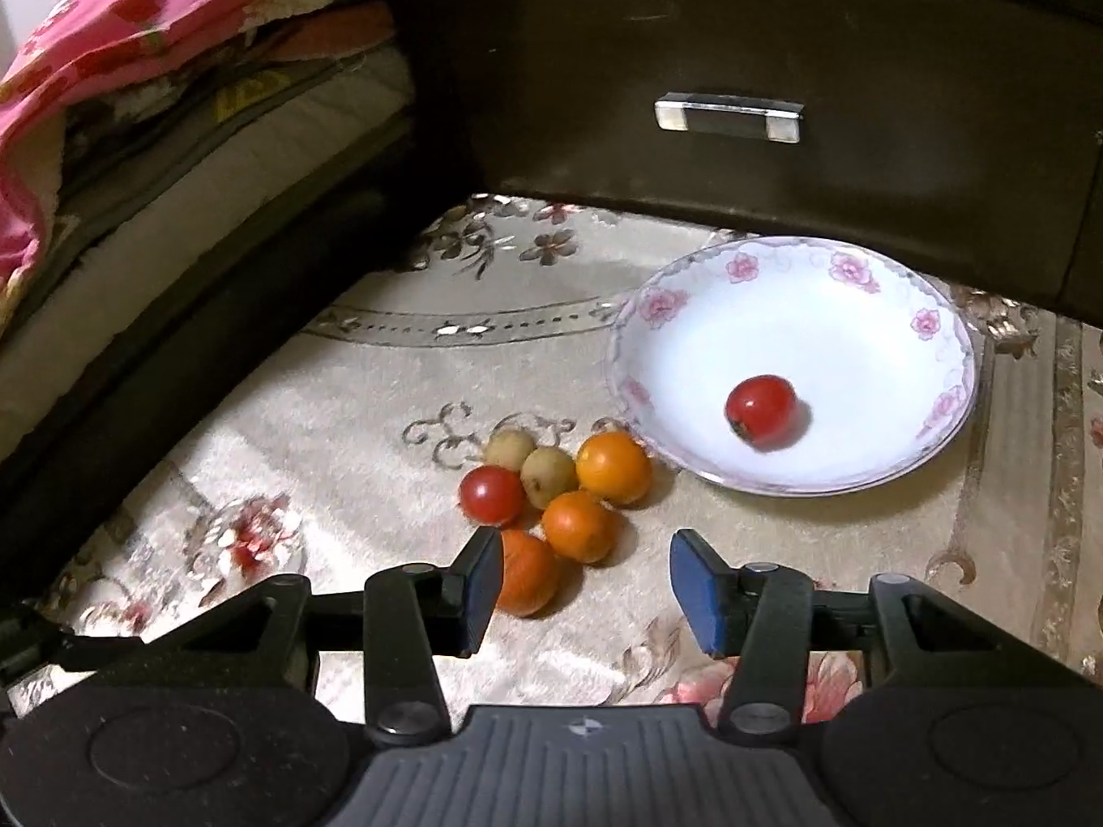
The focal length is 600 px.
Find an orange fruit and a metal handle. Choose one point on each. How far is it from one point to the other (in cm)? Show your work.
Orange fruit: pixel (614, 467), depth ≈ 25.5 cm
Metal handle: pixel (681, 112), depth ≈ 33.9 cm
Offset across the image ≈ 21.0 cm
Depth offset = 33.9 - 25.5 = 8.4 cm
Distance = √(offset across the image² + depth offset²) = √(21.0² + 8.4²) = 22.6 cm
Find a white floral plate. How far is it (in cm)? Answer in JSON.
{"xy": [875, 350], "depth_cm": 29.5}
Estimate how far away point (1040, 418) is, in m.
0.249
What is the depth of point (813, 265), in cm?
33.2
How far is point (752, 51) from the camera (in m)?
0.302
